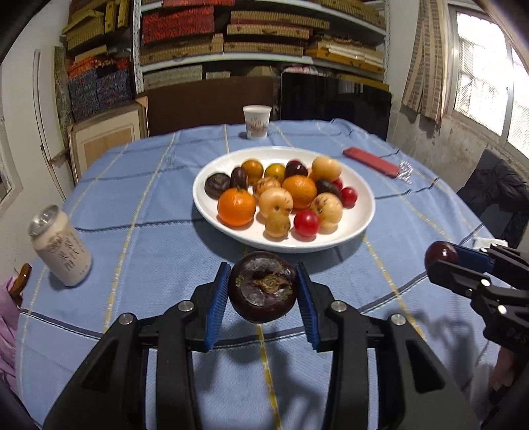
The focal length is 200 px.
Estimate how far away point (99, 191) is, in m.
0.313
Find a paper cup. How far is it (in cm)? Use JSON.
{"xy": [256, 114], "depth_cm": 45.5}
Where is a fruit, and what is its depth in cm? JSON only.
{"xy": [235, 206], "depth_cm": 22.5}
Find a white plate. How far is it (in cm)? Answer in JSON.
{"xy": [355, 220], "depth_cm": 24.9}
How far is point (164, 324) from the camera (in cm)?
6.4
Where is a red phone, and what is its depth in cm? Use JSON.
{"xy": [383, 166], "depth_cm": 41.1}
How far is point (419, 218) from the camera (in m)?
0.279
